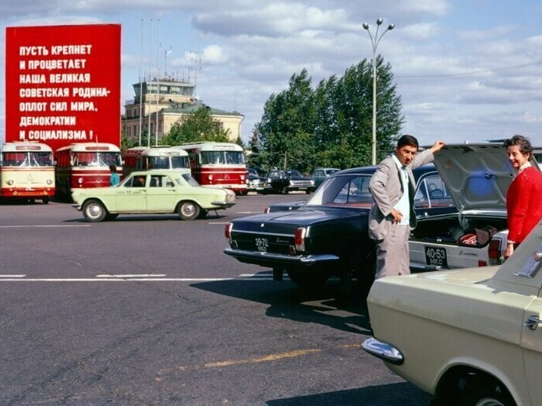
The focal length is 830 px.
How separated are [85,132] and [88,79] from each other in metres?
2.76

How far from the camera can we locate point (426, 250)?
8.56 m

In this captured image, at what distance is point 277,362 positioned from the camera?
22.6 ft

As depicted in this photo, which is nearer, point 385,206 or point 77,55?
point 385,206

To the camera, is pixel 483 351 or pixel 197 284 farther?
pixel 197 284

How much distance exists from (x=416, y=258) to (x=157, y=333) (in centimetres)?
277

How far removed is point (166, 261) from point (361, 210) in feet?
17.6

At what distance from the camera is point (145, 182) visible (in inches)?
1001

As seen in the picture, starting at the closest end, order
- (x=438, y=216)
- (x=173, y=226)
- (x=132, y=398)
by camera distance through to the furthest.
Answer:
1. (x=132, y=398)
2. (x=438, y=216)
3. (x=173, y=226)

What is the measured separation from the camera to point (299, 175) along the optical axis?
189ft

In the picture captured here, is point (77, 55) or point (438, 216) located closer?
point (438, 216)

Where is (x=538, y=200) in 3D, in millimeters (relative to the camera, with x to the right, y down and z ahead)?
(2275, -20, 7042)

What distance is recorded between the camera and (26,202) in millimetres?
40418

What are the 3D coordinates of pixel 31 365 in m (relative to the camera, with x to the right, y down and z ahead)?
(-1.96, 1.34, 6.86)

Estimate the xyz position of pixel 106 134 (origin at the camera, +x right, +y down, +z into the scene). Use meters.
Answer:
(-8.69, -3.63, 44.12)

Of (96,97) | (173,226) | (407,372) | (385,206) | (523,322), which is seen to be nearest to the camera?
(523,322)

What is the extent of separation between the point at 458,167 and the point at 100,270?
6.47m

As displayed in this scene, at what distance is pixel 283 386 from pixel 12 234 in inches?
619

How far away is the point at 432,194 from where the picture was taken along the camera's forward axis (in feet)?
36.6

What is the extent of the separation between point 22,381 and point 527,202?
4359mm

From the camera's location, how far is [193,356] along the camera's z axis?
7149mm

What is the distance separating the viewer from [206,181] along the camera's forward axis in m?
42.2

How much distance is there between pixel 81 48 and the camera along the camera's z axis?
44.2m
